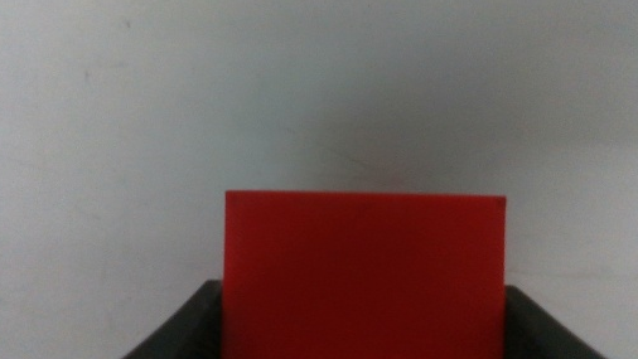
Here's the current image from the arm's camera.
how far away is the red cube @ <363, 294> from pixel <566, 154> Approx. 3.4 inches
Find the distance between pixel <337, 227> and the camera. Approx. 4.4 inches
does pixel <416, 24> sit closer to the lens than the red cube @ <363, 294> does
Return a boolean. False
